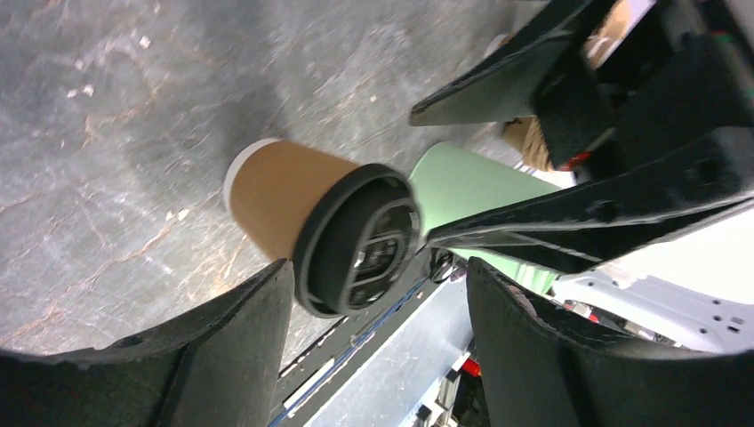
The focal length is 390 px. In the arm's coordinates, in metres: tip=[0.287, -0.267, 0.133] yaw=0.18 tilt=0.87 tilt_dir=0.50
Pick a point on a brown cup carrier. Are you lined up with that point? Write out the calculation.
Brown cup carrier: pixel (325, 211)
Going straight down, the gripper lands at: (311, 221)
Gap right in the image ≈ 0.008 m
Gap up in the image ≈ 0.003 m
Image right, in the arm's axes = (cos(yaw), sin(yaw)) = (cos(0.18), sin(0.18)) = (0.984, 0.179)
Image up, in the arm's axes = (-sin(yaw), cos(yaw)) = (-0.179, 0.984)
Move = gap right * image right + gap up * image up = 0.008 * (0.984, 0.179) + 0.003 * (-0.179, 0.984) = (0.007, 0.004) m
New position = tip + move = (0.287, -0.267) + (0.007, 0.004) = (0.294, -0.263) m
Distance to move = sqrt(0.007^2 + 0.004^2) = 0.008 m
Lined up (within 0.02 m)? 0.008 < 0.02, so yes
